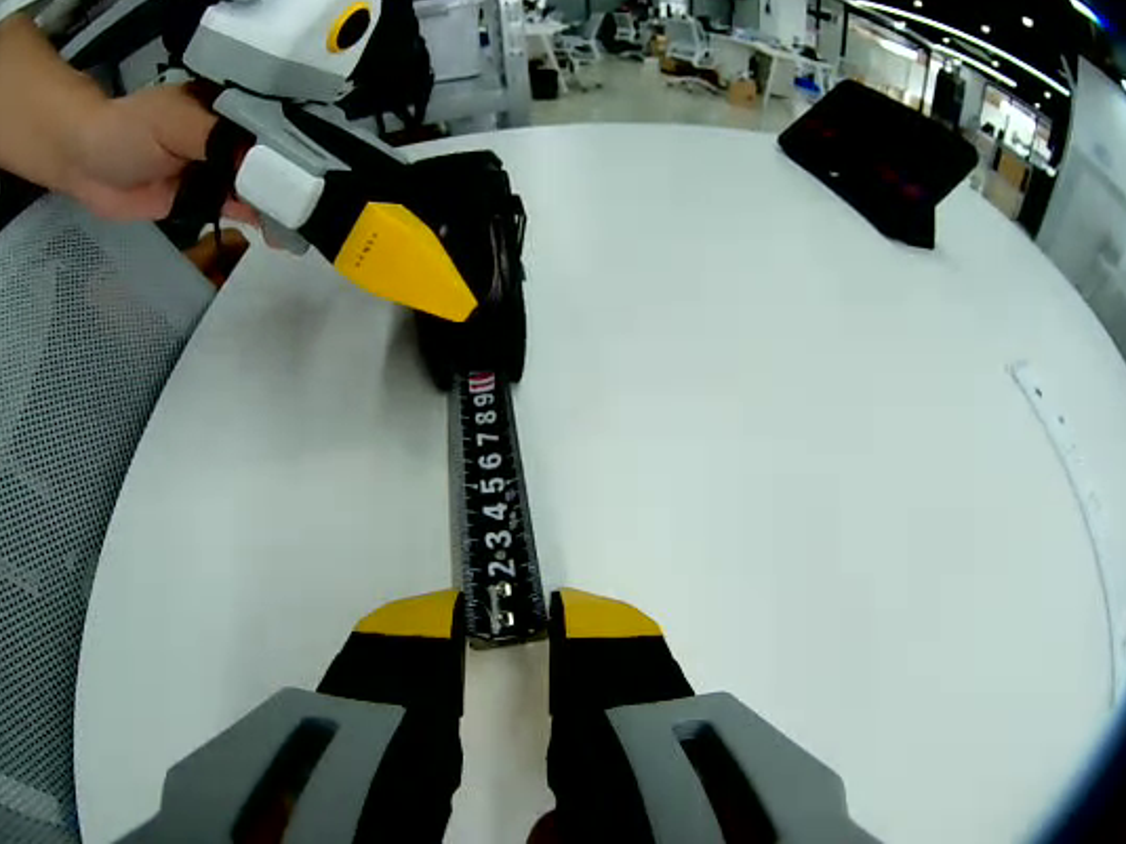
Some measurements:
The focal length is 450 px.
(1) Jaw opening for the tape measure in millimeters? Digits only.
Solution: 24
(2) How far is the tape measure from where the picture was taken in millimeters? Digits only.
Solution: 137
